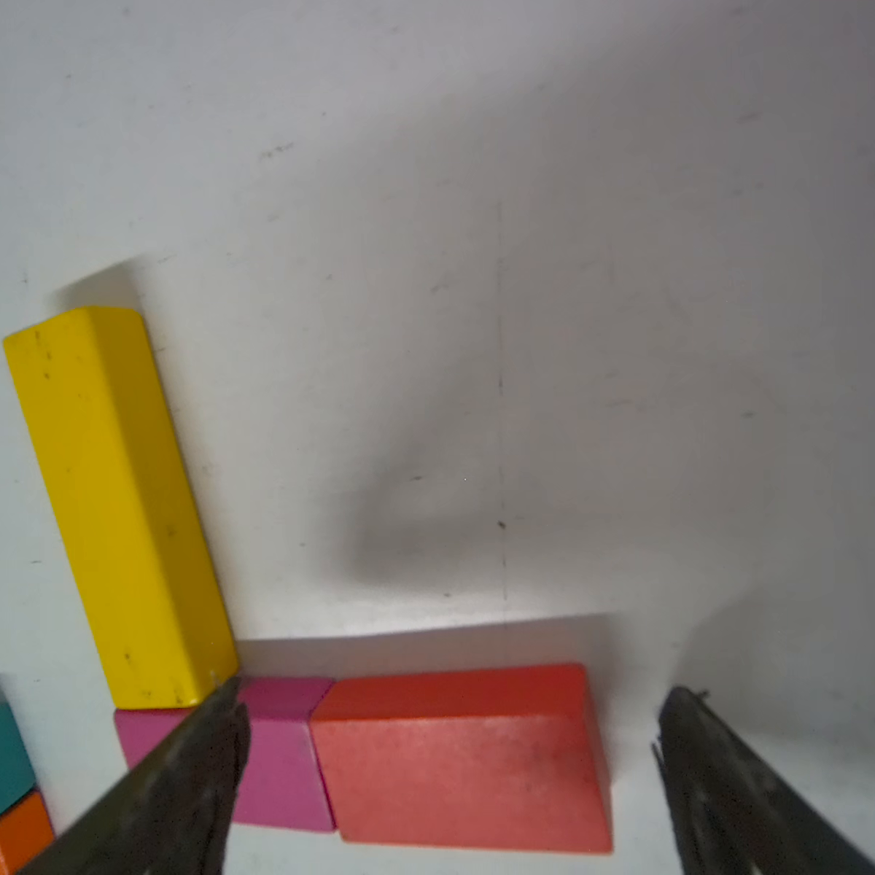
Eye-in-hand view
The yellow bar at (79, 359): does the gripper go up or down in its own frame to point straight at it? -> up
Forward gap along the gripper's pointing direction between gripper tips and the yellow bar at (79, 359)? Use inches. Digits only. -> 1.6
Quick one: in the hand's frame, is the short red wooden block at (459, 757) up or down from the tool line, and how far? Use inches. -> 0.5 down
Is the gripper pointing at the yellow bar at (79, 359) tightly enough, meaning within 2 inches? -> Nope.
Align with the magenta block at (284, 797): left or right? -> left
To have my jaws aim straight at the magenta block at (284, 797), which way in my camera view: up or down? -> down
